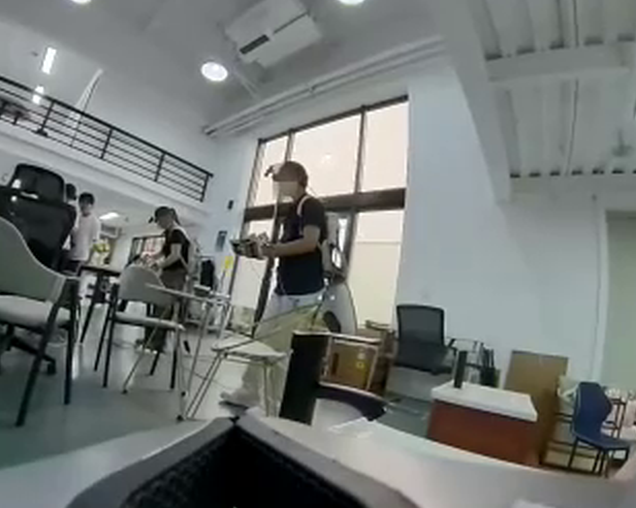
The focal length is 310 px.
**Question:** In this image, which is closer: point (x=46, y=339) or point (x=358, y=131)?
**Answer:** Point (x=46, y=339).

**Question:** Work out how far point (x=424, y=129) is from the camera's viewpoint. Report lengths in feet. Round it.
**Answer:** 14 ft.

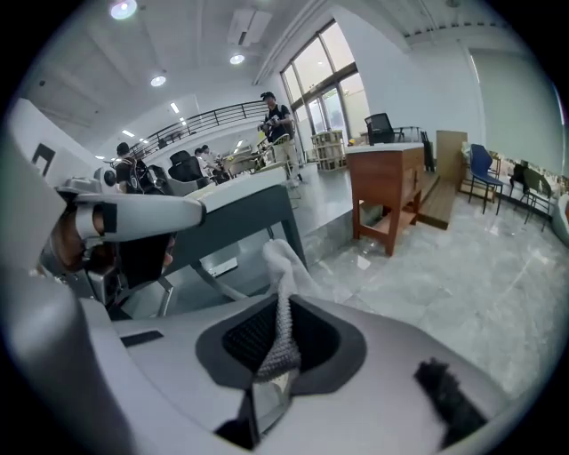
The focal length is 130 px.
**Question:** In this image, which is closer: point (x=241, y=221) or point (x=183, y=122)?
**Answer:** Point (x=241, y=221).

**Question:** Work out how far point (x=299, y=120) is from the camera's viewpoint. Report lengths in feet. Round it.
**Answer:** 15 ft.

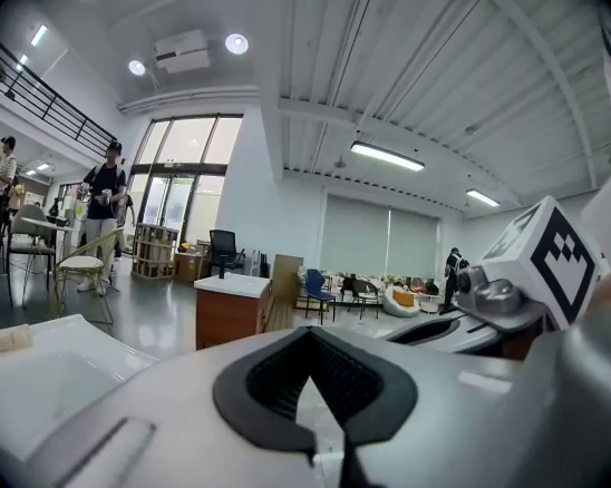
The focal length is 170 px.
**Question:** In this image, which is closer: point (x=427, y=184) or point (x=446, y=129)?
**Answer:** Point (x=446, y=129).

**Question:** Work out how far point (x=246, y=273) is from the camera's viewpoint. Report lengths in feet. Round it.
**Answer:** 10 ft.

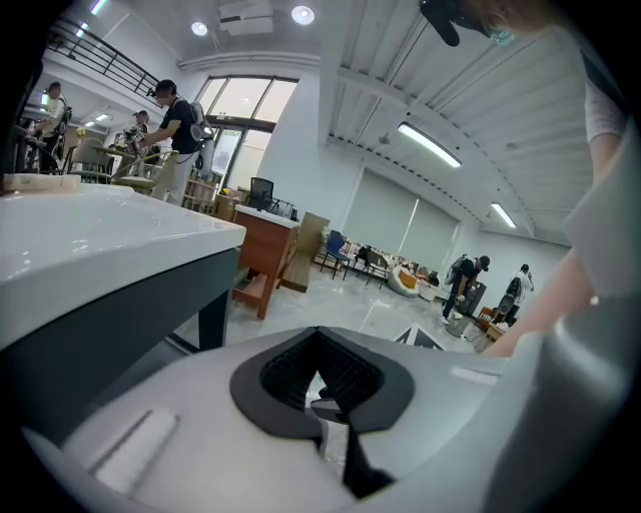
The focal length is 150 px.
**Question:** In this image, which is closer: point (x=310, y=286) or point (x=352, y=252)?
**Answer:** Point (x=310, y=286).

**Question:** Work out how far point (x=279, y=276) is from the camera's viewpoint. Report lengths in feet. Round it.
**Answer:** 5 ft.

